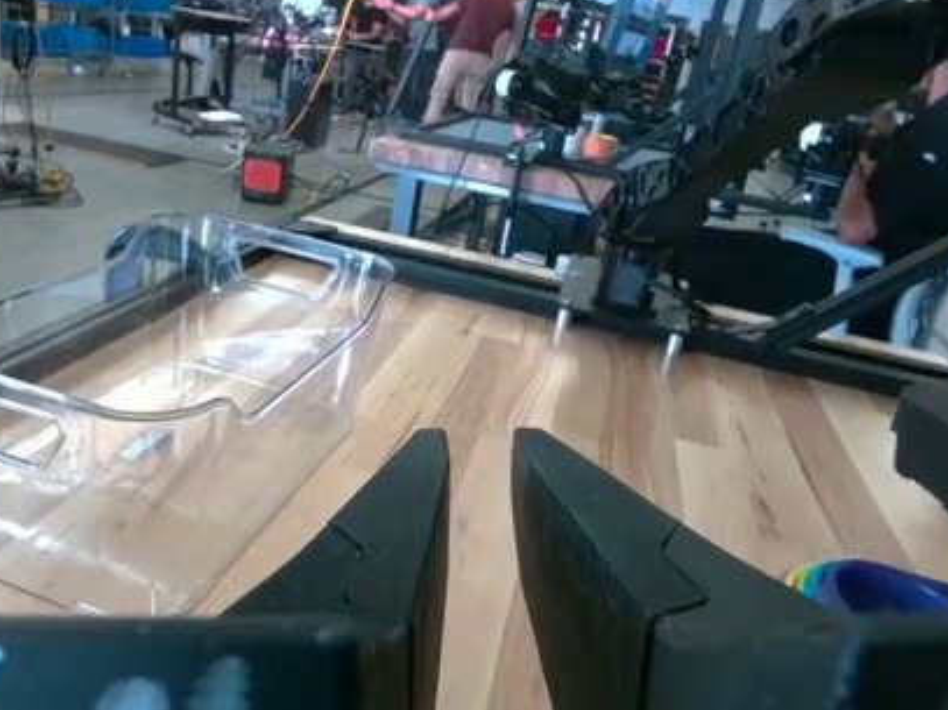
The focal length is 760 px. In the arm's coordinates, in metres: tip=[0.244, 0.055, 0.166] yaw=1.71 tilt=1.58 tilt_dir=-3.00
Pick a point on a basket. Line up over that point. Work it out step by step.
Basket: pixel (98, 455)
Where the gripper would land: below the picture
Error right in the picture ≈ -0.118 m
Error up in the picture ≈ 0.154 m
Picture right, in the arm's axes = (cos(yaw), sin(yaw)) = (cos(1.71), sin(1.71)) = (-0.139, 0.990)
Picture up, in the arm's axes = (-sin(yaw), cos(yaw)) = (-0.990, -0.139)
Move = error right · picture right + error up · picture up = -0.118 · (-0.139, 0.990) + 0.154 · (-0.990, -0.139) = (-0.136, -0.138) m
Goal = tip + move = (0.244, 0.055) + (-0.136, -0.138) = (0.108, -0.083) m
Distance to move = √((-0.136)² + (-0.138)²) = 0.194 m
Lined up before moving (within 0.02 m)? 0.194 ≥ 0.02, so no
